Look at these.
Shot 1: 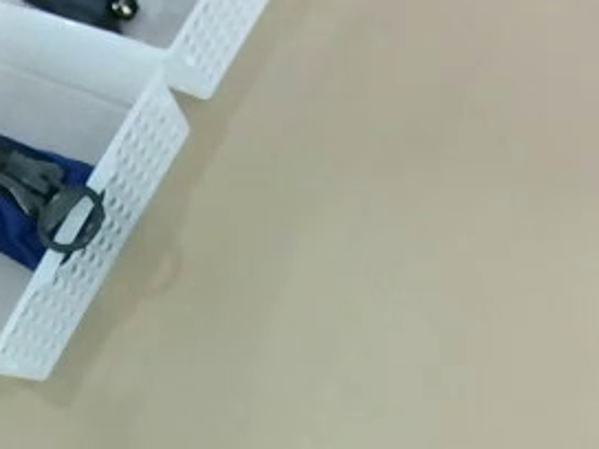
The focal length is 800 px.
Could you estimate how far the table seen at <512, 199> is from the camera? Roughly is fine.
45 centimetres from the camera.
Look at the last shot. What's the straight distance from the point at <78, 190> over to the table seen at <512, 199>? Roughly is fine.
It comes to 25 centimetres.
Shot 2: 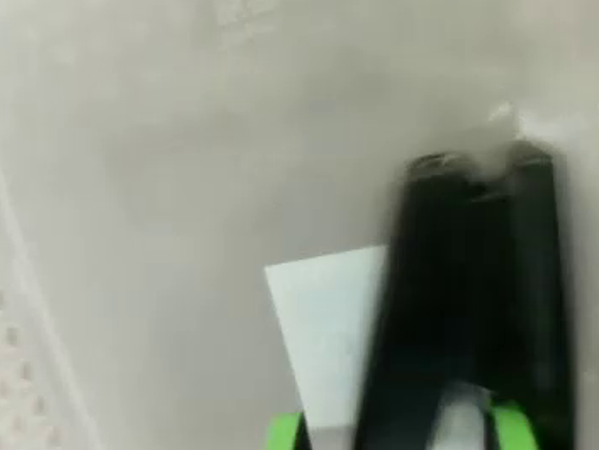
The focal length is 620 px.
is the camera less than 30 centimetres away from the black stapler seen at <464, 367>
Yes
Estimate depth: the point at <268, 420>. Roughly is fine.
Somewhere near 18 centimetres.
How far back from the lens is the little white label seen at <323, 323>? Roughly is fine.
Roughly 16 centimetres.
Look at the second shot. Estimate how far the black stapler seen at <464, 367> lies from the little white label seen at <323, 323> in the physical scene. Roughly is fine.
They're about 5 centimetres apart.
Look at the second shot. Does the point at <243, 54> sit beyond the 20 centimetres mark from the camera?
No
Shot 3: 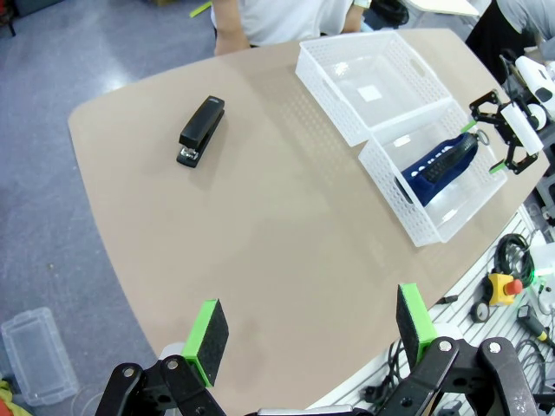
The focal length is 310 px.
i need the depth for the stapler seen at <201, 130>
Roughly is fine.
That's 43 centimetres.
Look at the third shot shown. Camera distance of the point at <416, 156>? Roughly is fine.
Its depth is about 59 centimetres.
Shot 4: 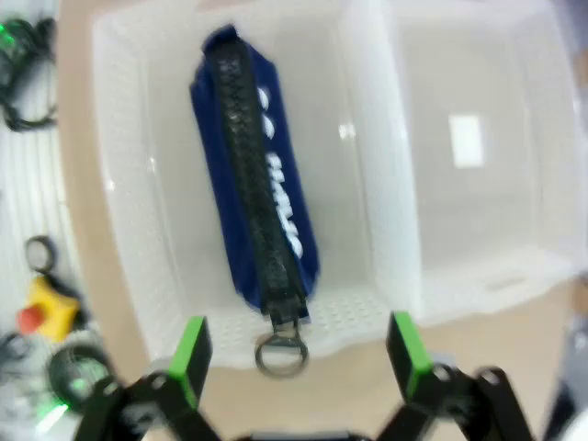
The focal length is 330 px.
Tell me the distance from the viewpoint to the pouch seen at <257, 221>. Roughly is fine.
Looks like 21 centimetres.
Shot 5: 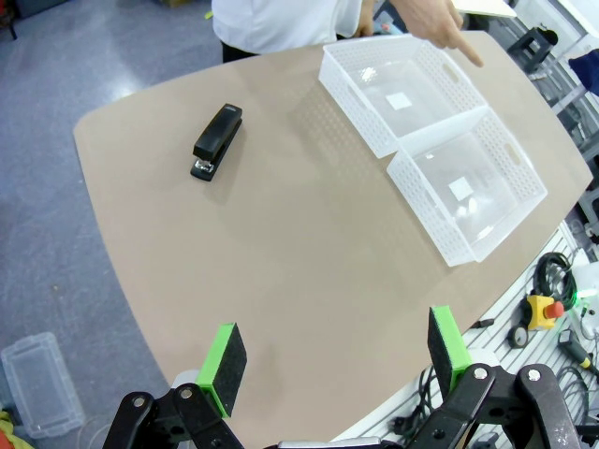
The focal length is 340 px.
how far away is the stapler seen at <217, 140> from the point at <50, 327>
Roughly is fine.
My estimate is 121 centimetres.
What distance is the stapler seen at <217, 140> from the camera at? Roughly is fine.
It's 43 centimetres away.
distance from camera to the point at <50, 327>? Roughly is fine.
Depth: 106 centimetres.
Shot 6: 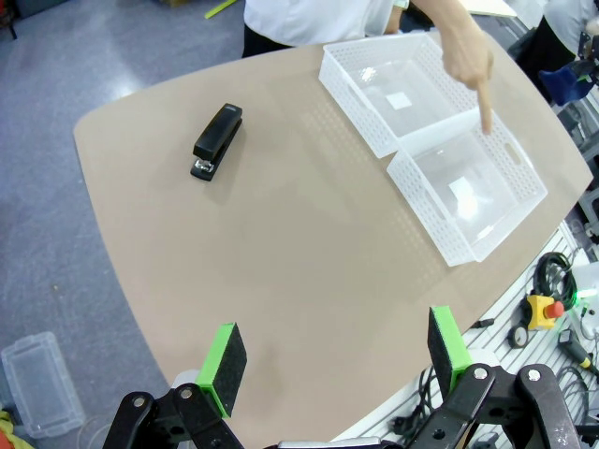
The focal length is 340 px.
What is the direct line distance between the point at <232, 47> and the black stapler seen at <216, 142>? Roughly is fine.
They're about 168 centimetres apart.
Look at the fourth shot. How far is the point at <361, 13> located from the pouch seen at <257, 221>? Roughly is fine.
Best guess: 18 centimetres.
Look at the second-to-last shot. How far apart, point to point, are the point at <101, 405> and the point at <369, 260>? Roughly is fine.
~119 centimetres
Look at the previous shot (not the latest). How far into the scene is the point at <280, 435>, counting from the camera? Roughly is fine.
The depth is 37 centimetres.
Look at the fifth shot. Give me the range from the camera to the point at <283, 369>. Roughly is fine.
Roughly 40 centimetres.
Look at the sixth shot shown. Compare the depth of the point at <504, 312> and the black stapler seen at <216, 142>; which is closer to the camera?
I'd say the black stapler seen at <216, 142>.
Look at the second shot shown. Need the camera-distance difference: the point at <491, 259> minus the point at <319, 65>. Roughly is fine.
Something like -2 centimetres.
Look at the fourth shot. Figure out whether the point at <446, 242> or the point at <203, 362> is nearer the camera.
Should be the point at <203, 362>.
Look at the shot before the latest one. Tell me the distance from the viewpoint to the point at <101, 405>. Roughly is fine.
102 centimetres from the camera.
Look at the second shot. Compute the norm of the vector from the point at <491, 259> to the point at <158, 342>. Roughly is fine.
My estimate is 10 centimetres.
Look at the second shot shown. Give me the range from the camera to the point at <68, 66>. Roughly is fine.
The depth is 16 centimetres.
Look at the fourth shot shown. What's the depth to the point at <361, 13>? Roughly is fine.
It's roughly 22 centimetres from the lens.
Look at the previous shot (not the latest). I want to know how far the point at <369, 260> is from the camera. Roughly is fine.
It's 49 centimetres away.
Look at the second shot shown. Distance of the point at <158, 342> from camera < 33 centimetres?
Yes
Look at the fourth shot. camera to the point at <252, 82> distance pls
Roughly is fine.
Roughly 20 centimetres.
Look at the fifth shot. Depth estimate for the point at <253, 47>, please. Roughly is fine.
The depth is 66 centimetres.
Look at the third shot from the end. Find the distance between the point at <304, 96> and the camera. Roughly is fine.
I'd say 28 centimetres.
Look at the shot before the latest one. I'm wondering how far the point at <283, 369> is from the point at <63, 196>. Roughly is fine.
About 139 centimetres apart.
